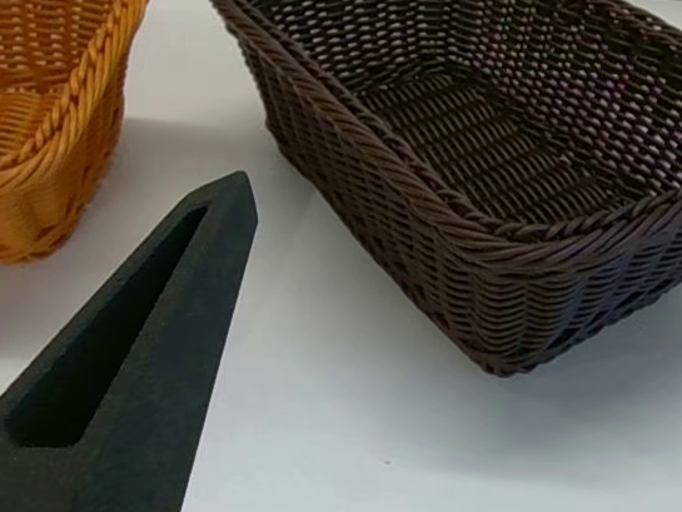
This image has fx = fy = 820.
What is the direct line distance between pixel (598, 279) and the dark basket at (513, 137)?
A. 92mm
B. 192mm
B

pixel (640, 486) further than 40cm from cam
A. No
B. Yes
A

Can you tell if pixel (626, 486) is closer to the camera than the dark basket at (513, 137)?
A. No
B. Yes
B

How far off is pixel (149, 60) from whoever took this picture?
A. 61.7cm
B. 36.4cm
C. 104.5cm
A

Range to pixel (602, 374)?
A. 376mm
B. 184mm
A

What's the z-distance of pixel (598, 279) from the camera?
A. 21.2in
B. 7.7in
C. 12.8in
C

